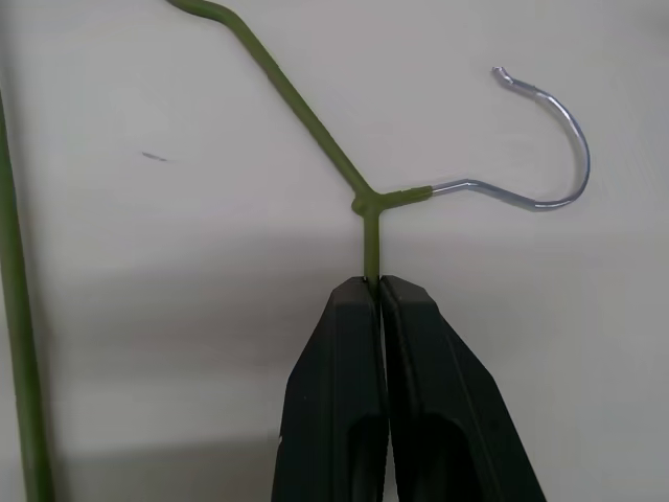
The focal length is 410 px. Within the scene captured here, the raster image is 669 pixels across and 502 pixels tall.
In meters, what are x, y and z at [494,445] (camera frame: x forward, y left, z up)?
(0.058, -0.024, -0.028)

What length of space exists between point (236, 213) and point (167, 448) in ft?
0.174

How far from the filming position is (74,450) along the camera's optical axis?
8.2 centimetres

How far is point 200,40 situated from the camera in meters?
0.106

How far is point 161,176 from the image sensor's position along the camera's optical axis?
97 millimetres

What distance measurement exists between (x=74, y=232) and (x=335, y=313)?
0.203ft

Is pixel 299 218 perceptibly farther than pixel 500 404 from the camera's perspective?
Yes

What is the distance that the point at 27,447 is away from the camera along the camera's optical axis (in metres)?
0.079

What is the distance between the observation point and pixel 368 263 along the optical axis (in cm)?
10.3

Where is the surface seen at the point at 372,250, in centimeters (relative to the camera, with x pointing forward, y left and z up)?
(10.5, -1.1, 0.0)

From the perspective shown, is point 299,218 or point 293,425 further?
point 299,218

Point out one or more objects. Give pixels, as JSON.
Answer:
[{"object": "wire hanger", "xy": [320, 132]}]

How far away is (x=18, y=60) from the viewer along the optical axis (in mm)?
96

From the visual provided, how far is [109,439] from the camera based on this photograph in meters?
0.084

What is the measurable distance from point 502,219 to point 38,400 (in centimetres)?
12.0

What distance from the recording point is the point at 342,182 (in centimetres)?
10.7
